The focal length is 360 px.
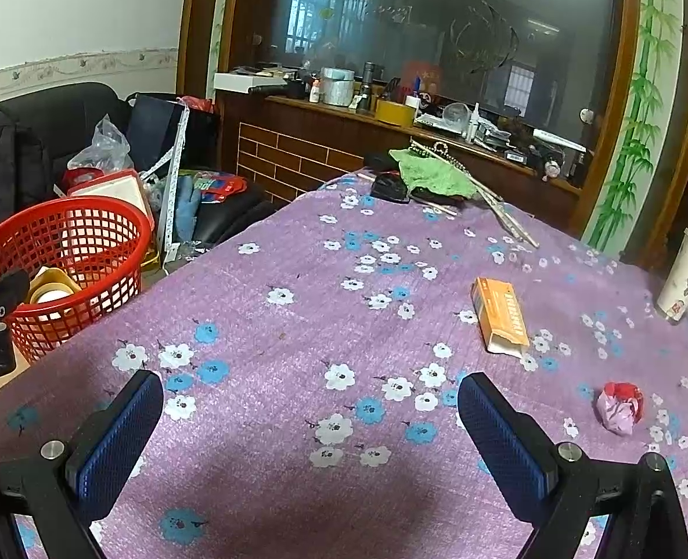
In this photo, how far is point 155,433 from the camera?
7.39 inches

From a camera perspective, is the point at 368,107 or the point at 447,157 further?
the point at 368,107

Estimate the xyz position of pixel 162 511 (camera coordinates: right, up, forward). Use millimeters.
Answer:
(-97, -131, 148)

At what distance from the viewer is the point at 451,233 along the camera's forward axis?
0.53m

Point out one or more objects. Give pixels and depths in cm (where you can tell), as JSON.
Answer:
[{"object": "purple flowered table", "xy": [317, 311], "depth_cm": 32.4}, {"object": "red mesh basket", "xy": [61, 264]}, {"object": "crumpled red-and-pink wrapper", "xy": [620, 407]}, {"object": "orange carton", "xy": [500, 314], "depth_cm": 33.5}]

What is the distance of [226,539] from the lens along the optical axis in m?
0.15

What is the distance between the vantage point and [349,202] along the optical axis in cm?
53.7

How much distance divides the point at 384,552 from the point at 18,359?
49.3 cm

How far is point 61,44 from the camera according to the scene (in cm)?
79.3

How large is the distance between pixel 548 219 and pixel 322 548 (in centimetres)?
90.4

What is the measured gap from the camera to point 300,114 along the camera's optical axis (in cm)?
97.9

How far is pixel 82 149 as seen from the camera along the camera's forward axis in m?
0.89

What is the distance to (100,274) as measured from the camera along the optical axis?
1.255ft

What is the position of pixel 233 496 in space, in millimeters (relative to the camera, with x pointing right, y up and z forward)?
(-60, -125, 170)

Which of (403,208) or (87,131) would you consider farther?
(87,131)

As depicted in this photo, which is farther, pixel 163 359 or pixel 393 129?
pixel 393 129

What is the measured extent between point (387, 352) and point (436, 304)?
3.96 inches

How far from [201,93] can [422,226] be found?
4.105 ft
